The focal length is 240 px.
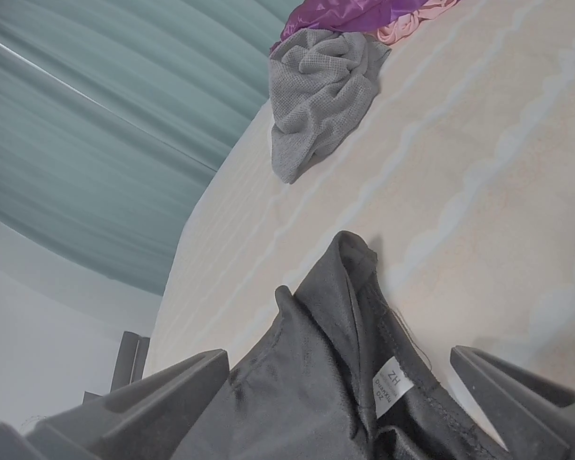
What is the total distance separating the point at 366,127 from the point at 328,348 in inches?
8.50

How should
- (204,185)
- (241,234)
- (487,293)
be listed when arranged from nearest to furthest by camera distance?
1. (487,293)
2. (241,234)
3. (204,185)

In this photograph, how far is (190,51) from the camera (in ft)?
3.798

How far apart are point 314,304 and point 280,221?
0.164 meters

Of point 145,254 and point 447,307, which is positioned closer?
point 447,307

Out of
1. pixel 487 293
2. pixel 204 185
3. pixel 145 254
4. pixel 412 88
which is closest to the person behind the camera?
pixel 487 293

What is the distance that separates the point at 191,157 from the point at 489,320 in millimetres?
1721

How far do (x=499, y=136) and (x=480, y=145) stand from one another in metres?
0.013

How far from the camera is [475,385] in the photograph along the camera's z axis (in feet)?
0.191

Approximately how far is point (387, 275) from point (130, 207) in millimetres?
2050

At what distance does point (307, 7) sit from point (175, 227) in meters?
1.857

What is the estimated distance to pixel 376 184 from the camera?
0.617 feet

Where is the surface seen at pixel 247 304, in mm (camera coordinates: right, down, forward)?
(-51, 90, 293)

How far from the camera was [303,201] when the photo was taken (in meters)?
0.280

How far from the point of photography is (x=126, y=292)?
2.235 meters

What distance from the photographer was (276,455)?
0.126 meters

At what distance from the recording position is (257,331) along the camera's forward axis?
24.7cm

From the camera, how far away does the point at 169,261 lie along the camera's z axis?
210.6 cm

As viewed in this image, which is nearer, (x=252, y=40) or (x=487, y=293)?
(x=487, y=293)

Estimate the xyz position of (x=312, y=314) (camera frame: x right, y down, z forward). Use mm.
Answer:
(16, 58, 161)

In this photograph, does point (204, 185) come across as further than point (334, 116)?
Yes

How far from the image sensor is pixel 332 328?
0.139m

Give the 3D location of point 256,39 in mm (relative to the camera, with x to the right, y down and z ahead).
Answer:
(-209, -1036, 1152)
